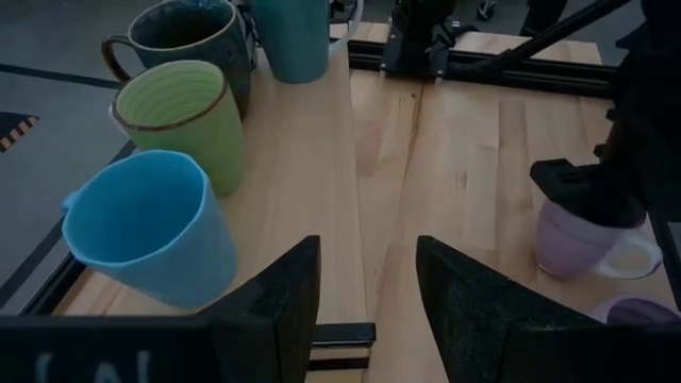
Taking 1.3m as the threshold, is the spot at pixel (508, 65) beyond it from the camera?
no
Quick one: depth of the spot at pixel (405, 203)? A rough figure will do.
approximately 0.49m
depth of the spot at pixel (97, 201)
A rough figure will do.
approximately 0.22m
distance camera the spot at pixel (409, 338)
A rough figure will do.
approximately 0.38m
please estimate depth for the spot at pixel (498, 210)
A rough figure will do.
approximately 0.48m
